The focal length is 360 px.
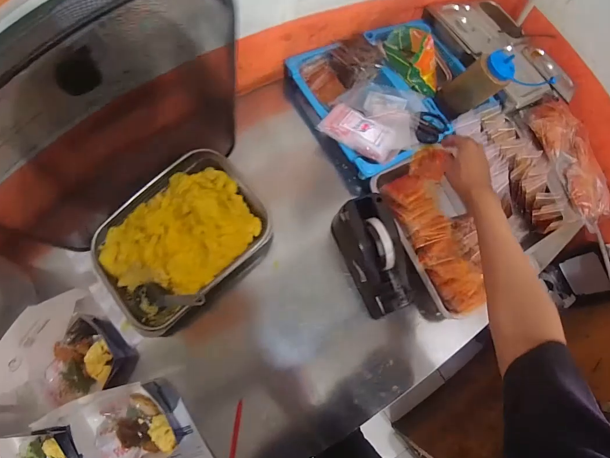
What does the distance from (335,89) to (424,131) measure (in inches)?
8.14

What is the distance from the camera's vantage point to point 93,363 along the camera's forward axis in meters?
0.49

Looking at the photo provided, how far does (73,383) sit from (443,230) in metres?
0.72

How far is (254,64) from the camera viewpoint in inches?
25.70

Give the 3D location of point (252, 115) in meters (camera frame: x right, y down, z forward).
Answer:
(-0.131, -0.272, 0.825)

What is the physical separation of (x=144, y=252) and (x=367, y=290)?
1.229 feet

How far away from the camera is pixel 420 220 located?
0.59 meters

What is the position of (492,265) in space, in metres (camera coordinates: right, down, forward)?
(0.236, 0.045, 0.406)

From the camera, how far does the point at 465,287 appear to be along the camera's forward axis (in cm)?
57.2

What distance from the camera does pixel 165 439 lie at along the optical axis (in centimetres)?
48.1

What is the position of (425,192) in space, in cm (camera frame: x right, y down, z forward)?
(21.2, -6.6, 60.5)

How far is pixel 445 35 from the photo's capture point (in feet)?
2.47

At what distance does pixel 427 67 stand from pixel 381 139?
20.9 cm

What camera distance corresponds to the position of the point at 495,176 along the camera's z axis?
646mm

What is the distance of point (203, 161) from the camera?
23.78 inches

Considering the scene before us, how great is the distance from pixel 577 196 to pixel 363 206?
0.58 m

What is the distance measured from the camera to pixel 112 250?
1.777 ft
